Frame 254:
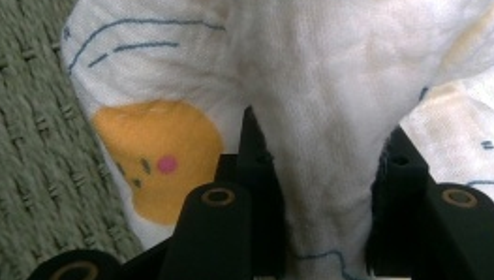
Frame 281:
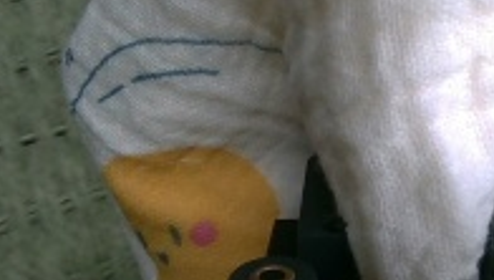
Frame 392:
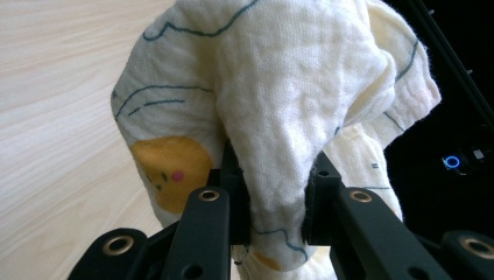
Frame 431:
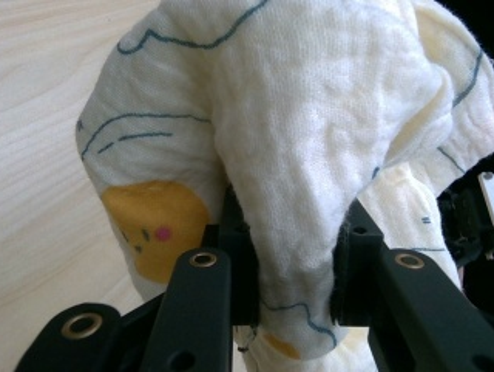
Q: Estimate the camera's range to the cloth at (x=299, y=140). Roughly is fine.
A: Around 0.07 m.
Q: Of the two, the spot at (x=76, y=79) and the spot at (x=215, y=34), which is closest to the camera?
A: The spot at (x=215, y=34).
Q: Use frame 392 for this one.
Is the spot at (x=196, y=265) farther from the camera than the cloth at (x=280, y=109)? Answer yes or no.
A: No.
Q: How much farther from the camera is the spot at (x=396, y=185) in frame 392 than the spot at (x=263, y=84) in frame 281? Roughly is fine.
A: 1.36 m.
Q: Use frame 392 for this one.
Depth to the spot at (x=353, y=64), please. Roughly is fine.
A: Around 0.08 m.
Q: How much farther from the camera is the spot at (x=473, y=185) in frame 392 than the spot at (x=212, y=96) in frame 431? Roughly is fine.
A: 1.17 m.
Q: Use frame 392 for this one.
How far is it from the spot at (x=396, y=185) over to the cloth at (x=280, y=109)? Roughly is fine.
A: Around 1.65 m.
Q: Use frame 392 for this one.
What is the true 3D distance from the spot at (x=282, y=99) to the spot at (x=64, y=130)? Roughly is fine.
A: Around 0.28 m.
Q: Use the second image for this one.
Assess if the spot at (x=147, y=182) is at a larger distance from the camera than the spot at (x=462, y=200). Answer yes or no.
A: Yes.
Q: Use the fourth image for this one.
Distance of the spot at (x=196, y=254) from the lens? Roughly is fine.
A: Around 0.07 m.
